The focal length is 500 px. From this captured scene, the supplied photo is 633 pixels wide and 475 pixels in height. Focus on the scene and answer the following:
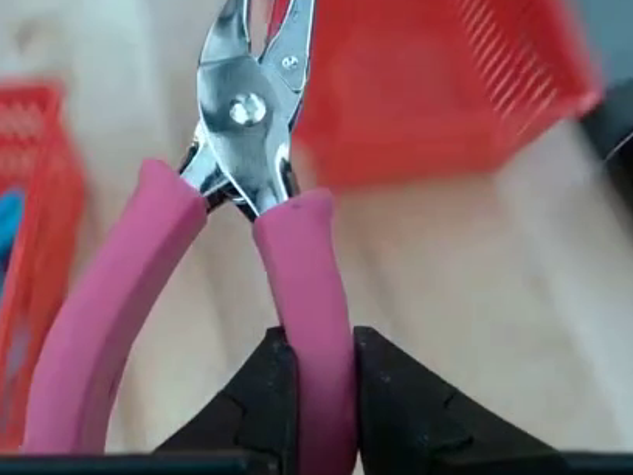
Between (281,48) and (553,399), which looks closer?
(281,48)

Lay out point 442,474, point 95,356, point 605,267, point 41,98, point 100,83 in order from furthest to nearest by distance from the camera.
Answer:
point 100,83 > point 605,267 > point 41,98 > point 95,356 > point 442,474

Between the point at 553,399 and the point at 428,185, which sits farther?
the point at 428,185

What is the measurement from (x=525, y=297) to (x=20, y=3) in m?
0.33

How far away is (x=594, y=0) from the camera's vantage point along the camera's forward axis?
0.917ft

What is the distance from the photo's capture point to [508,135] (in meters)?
0.21

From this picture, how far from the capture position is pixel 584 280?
0.22 meters

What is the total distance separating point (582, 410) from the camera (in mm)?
199

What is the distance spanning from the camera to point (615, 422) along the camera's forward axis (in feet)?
0.65

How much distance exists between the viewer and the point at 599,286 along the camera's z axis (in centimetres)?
21.9

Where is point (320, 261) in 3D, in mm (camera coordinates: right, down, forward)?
(1, 5, 96)

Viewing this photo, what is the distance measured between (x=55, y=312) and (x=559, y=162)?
23.5cm

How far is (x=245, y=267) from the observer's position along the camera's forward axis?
223mm

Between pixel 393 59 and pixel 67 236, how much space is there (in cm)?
18.3

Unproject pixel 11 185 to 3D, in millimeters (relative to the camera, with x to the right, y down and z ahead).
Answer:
(-152, -26, 238)

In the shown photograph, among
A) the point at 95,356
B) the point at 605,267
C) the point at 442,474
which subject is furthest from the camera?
the point at 605,267

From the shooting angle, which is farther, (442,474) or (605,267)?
(605,267)

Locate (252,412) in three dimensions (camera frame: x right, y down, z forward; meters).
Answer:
(-0.009, 0.024, 0.067)

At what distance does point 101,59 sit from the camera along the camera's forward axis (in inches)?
10.83

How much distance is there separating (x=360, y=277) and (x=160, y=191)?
13.4cm

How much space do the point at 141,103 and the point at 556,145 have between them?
0.21 m

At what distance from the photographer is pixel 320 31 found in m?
0.27

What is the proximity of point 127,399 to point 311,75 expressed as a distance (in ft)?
0.59
